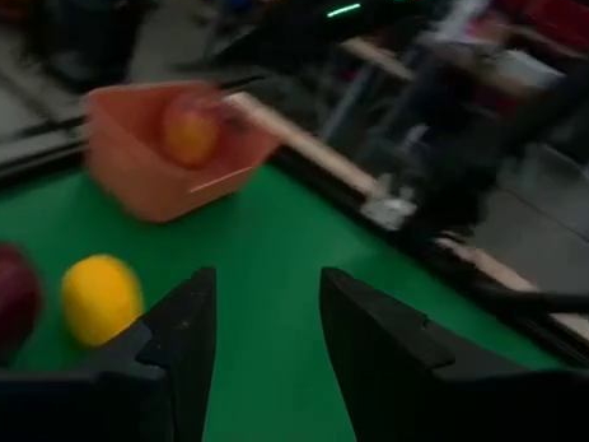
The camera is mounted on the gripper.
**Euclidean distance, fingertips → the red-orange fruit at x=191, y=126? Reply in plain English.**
Straight-line range from the fingertips to the red-orange fruit at x=191, y=126: 40.5 centimeters.

